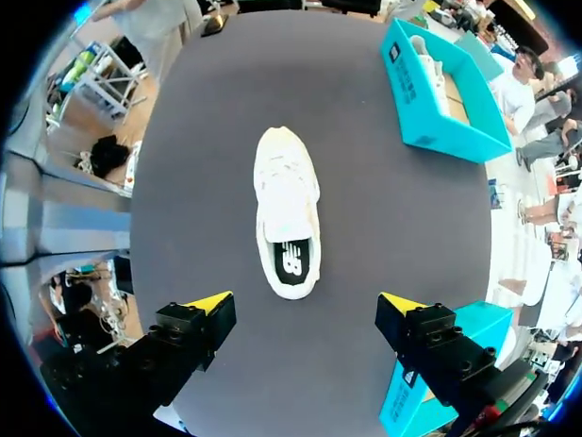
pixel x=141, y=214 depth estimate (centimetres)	37.1
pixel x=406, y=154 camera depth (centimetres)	37.3
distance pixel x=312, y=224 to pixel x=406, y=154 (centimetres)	29.0
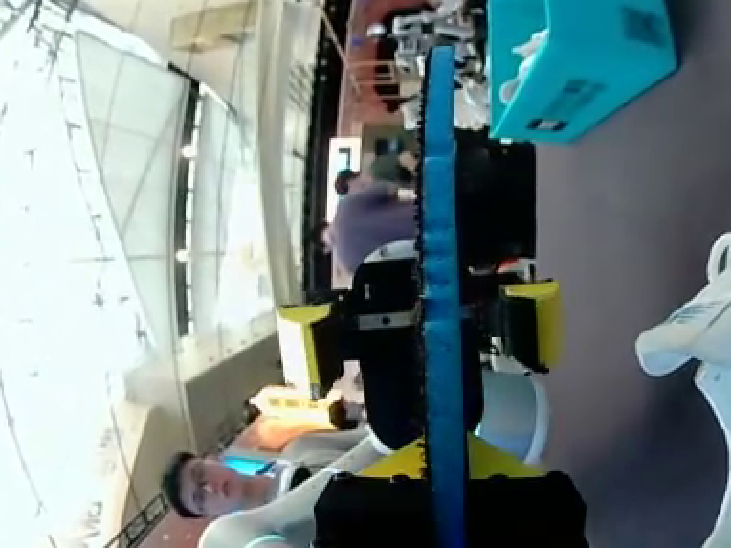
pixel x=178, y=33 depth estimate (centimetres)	540.0
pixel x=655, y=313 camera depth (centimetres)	34.3
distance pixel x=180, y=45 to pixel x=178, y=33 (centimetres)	22.7
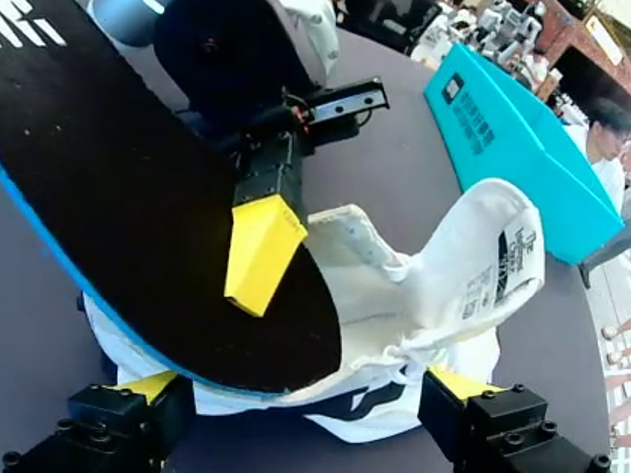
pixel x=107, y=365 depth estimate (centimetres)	16.4
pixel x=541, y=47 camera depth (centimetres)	303.7
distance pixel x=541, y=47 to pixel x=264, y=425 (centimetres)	518.2
